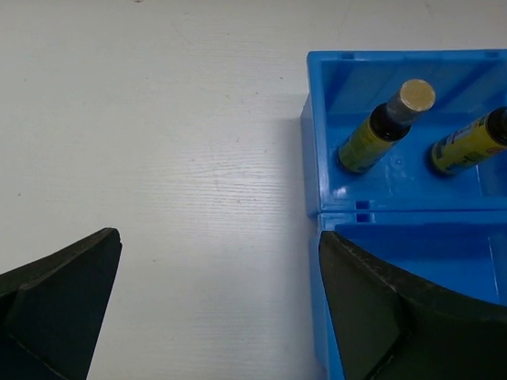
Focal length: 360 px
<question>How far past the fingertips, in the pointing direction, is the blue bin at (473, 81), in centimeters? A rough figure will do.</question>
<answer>24</answer>
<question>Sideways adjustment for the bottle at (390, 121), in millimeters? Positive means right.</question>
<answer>+140</answer>
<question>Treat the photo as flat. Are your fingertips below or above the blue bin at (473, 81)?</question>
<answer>below</answer>
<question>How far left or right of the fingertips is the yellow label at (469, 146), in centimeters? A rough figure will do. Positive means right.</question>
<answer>+24</answer>
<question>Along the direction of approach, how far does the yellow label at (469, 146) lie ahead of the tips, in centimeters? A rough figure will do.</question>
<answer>18</answer>
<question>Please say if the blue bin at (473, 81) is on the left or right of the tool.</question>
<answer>right</answer>
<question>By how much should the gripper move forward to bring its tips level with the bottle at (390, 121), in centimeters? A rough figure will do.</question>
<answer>16</answer>
